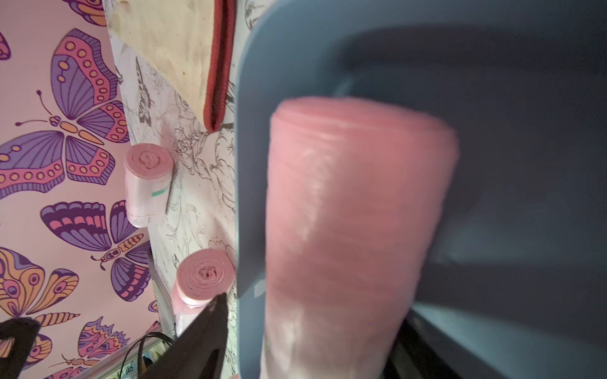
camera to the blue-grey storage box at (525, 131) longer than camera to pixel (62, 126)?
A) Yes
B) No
B)
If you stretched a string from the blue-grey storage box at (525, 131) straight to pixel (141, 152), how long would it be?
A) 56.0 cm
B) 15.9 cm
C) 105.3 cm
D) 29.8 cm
D)
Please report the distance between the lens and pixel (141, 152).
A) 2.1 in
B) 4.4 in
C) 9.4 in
C)
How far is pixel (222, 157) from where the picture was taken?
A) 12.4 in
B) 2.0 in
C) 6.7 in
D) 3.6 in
C)
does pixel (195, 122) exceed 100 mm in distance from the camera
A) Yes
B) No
A)
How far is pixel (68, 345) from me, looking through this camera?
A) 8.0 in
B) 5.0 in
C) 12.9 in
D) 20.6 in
D)
